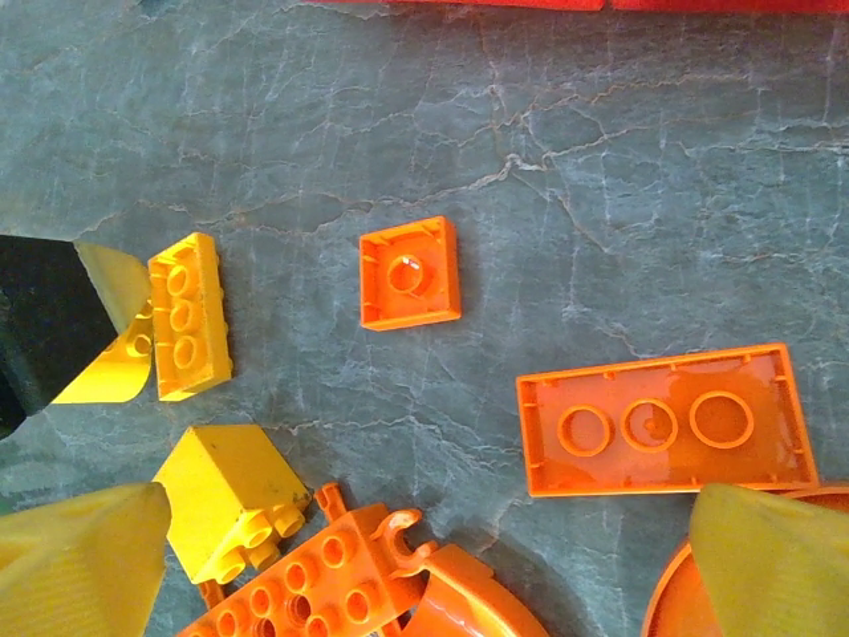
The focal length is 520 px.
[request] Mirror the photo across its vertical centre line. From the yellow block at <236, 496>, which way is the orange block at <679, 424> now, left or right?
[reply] left
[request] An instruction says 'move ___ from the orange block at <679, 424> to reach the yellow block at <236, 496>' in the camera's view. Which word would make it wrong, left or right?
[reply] right
